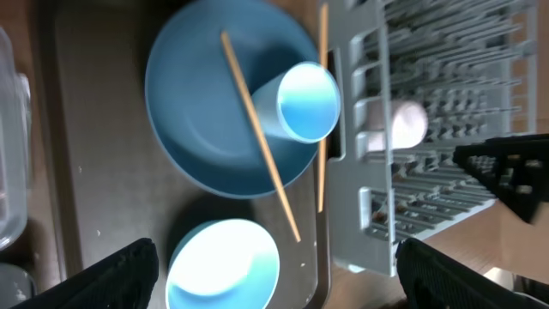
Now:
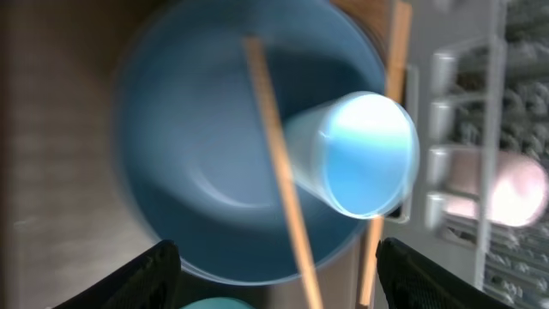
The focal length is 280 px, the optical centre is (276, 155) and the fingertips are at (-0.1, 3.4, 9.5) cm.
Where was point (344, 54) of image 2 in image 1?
[287, 41]
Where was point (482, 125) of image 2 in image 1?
[380, 80]
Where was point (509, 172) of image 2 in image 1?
[400, 110]
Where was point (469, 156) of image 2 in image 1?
[375, 103]
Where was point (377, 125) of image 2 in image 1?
[313, 85]
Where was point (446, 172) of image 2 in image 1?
[364, 118]
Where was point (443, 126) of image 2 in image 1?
[359, 87]
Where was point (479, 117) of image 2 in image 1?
[378, 76]
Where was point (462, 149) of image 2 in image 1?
[371, 99]
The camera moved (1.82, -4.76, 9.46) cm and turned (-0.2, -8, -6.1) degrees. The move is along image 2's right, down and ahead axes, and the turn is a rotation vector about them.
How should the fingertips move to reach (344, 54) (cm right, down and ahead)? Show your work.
In image 1: (287, 41)
Lens distortion: small
Without the rotation = (287, 41) rotated by (0.2, 8, 6.1) degrees = (339, 42)
Disparity in y = 42 - 54 = -12 px
Pixels from centre = 42 - 155 = -113 px
Depth = (focal length * move down - pixels from centre * move ahead) / disparity = (280 * (-4.76) - (-113) * 9.46) / (-12) = (-1332.8 - (-1068.98)) / (-12) = -263.82 / (-12) = 22.0 cm
Right of the camera = (x - centre x) * depth / focal length = (344 - 276) * 22.0 / 280 = 5.3 cm
Down from the camera = (y - centre y) * depth / focal length = (54 - 155) * 22.0 / 280 = -7.9 cm
Offset = (right, down, depth) - fingertips = (5.3, -7.9, 22.0) - (-0.1, 3.4, 9.5) = (5.4, -11.3, 12.5) cm
If I closed now, would that point be between the fingertips? no
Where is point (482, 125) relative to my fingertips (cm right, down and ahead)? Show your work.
In image 1: (380, 80)
Lens distortion: small
Without the rotation = (380, 80) rotated by (0.2, 8, 6.1) degrees = (436, 88)
Disparity in x = 436 - 482 = -46 px
Pixels from centre = 436 - 276 = 160 px
Depth = (focal length * move right - pixels from centre * move ahead) / disparity = (280 * 1.82 - 160 * 9.46) / (-46) = (509.6 - 1513.6) / (-46) = -1004 / (-46) = 21.8 cm
Right of the camera: about 16.3 cm
Down from the camera: about -2.3 cm
Offset = (right, down, depth) - fingertips = (16.3, -2.3, 21.8) - (-0.1, 3.4, 9.5) = (16.4, -5.7, 12.3) cm
If I closed now, would that point be between the fingertips? no
